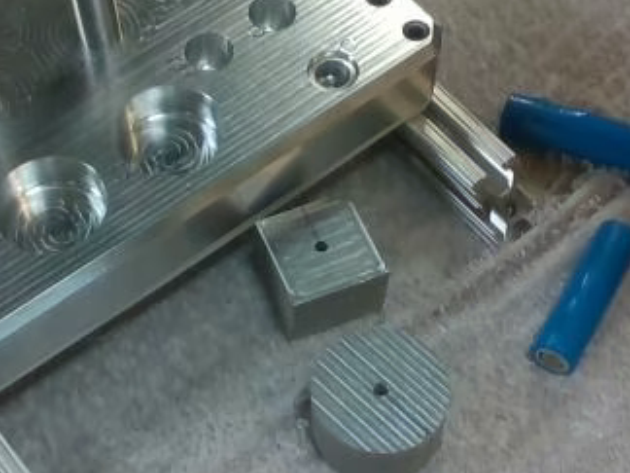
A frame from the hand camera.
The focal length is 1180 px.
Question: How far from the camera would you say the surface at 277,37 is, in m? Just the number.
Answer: 0.461

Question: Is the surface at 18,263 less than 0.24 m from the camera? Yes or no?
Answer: No

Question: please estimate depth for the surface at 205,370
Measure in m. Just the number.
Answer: 0.447

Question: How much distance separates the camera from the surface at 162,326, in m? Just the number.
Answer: 0.457

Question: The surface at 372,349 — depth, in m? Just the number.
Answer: 0.422

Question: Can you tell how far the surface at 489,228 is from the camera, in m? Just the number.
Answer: 0.479

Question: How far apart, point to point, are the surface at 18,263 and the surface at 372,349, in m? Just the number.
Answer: 0.128

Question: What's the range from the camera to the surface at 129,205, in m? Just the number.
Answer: 0.421

